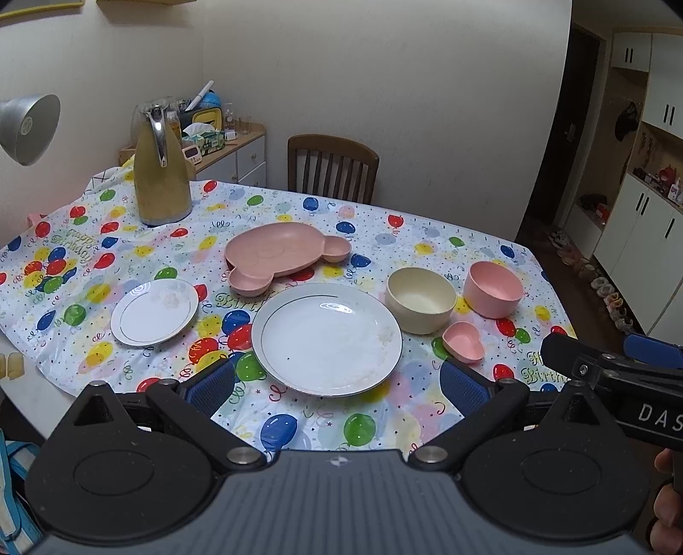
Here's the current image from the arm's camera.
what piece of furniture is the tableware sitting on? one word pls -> Table
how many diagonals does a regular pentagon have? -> A regular pentagon has five diagonals.
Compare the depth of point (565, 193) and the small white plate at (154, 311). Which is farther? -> point (565, 193)
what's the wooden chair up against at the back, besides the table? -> the plain pale wall
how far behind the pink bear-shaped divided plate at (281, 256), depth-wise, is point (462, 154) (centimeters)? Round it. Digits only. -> 65
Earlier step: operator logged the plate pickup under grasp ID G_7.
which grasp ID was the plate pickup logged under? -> grasp ID G_7
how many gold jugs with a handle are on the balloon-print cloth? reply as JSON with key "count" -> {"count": 1}
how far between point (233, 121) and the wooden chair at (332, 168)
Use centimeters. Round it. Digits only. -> 51
